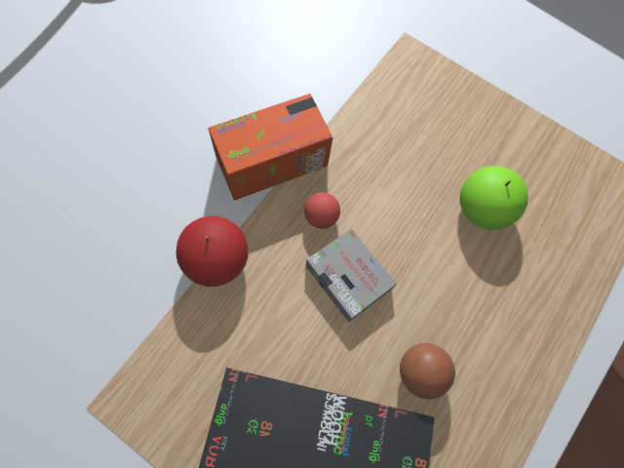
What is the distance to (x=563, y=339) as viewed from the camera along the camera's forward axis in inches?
21.57

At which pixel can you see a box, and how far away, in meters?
[271,145], 0.533 meters

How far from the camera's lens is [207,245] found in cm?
48.8

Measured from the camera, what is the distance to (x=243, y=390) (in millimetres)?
486

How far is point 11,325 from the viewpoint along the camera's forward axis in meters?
0.521

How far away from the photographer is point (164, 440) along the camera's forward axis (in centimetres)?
48.9

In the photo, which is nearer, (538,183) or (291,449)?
(291,449)

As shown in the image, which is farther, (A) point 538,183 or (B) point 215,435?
(A) point 538,183

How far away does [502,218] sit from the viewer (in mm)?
538

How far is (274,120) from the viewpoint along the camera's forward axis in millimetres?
544

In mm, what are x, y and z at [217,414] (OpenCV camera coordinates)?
(-94, 181, 477)

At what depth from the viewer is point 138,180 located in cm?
58.7

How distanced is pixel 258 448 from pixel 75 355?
0.223 m

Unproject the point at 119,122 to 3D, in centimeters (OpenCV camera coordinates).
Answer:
(-24.8, -14.4, 61.4)

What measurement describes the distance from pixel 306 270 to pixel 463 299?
18.7cm

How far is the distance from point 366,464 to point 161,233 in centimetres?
34.0

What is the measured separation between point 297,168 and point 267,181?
0.131 ft

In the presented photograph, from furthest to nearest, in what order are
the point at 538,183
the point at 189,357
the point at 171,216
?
the point at 538,183 → the point at 171,216 → the point at 189,357

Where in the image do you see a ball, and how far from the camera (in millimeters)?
[322,210], 541 millimeters
